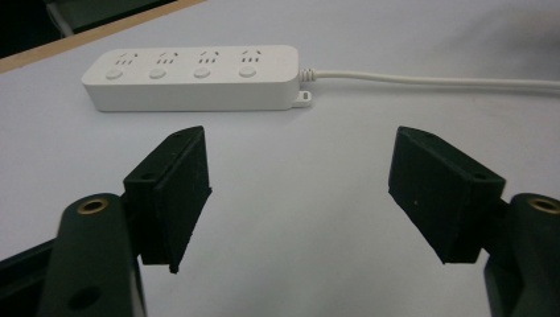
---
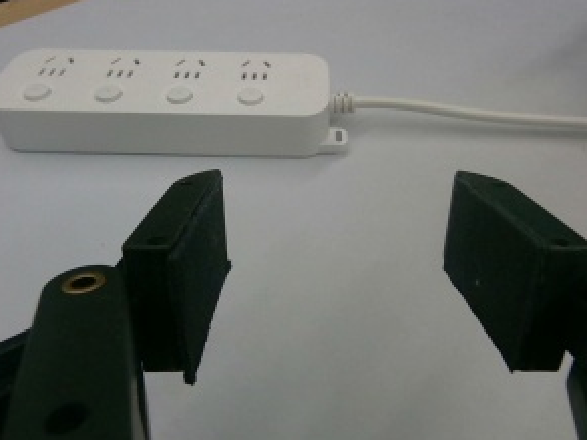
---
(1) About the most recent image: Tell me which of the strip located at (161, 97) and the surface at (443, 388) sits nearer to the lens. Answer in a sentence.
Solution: The nearer one is the surface at (443, 388).
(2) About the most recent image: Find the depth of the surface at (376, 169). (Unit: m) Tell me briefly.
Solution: Depth: 0.259 m.
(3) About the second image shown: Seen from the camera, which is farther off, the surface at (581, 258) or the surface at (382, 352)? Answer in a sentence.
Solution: I'd go with the surface at (382, 352).
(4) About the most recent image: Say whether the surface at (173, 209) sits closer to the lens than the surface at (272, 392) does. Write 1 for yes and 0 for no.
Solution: 1
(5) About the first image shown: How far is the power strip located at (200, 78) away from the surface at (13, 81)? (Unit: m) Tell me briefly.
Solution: approx 0.245 m
